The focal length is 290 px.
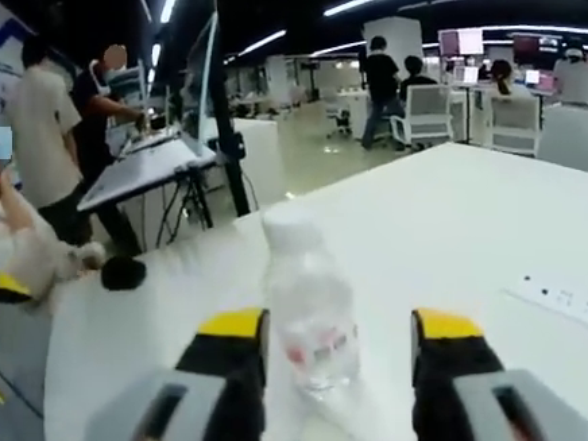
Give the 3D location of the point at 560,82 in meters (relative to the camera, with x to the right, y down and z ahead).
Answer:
(2.170, -1.090, 1.327)

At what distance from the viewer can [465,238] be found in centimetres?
37.3

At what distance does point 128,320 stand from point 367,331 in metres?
0.314

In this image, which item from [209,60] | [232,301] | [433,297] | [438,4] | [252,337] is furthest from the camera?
[438,4]

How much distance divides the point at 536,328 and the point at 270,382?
27.6 centimetres

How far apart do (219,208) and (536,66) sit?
3539 millimetres

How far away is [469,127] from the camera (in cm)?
308.9

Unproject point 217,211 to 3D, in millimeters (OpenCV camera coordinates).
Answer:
(-678, -73, 2450)

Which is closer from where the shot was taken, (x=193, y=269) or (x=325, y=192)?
(x=193, y=269)

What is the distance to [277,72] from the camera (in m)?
4.786

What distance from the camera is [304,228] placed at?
144 millimetres

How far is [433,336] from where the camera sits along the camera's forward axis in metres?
0.086

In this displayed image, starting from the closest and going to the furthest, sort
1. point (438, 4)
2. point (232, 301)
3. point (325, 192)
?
point (232, 301), point (325, 192), point (438, 4)

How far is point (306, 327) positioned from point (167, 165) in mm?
419

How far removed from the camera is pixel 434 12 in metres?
3.813

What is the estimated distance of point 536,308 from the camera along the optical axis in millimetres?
221

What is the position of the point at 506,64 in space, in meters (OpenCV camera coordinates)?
(1.630, -1.202, 1.483)

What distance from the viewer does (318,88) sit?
15.894ft

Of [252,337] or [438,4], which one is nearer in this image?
[252,337]

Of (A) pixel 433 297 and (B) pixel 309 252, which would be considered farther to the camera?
(A) pixel 433 297

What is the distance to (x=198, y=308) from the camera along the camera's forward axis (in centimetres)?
34.6

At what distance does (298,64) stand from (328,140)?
5.738ft

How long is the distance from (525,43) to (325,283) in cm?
337.6
